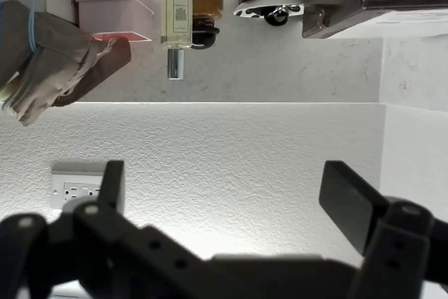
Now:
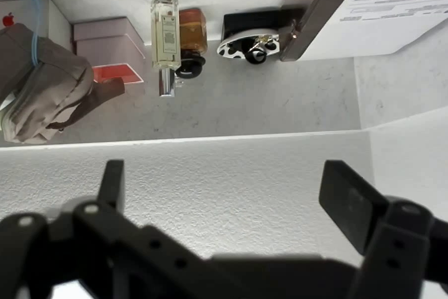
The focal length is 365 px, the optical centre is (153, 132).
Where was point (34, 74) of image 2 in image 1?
[33, 61]
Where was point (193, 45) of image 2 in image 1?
[207, 15]
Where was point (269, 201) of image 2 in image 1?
[272, 167]
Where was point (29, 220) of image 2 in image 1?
on the gripper
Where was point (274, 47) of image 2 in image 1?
[297, 9]
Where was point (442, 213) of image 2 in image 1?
[442, 208]
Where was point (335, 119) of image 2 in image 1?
[352, 90]
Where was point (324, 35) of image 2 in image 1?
[355, 28]
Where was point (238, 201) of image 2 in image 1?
[242, 165]
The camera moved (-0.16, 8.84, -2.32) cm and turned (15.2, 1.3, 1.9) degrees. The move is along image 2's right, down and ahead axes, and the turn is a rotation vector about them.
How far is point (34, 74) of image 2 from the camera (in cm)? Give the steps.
Match in image 1: (33, 61)
Lens distortion: small
Corrected for the turn = (33, 61) rotated by (-15.2, -1.3, -1.9) degrees = (25, 163)
Shift in y = 163 - 74 = 89 px
Pixels from centre = 163 - 132 = 31 px
Depth = (focal length * move down - pixels from centre * move ahead) / shift = (365 * 8.84 - 31 * (-2.32)) / 89 = (3226.6 - (-71.92)) / 89 = 3298.52 / 89 = 37.1 cm
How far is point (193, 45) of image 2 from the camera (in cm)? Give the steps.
Match in image 1: (207, 15)
Lens distortion: small
Corrected for the turn = (207, 15) rotated by (-15.2, -1.3, -1.9) degrees = (194, 114)
Shift in y = 114 - 45 = 69 px
Pixels from centre = 114 - 132 = -18 px
Depth = (focal length * move down - pixels from centre * move ahead) / shift = (365 * 8.84 - (-18) * (-2.32)) / 69 = (3226.6 - 41.76) / 69 = 3184.84 / 69 = 46.2 cm
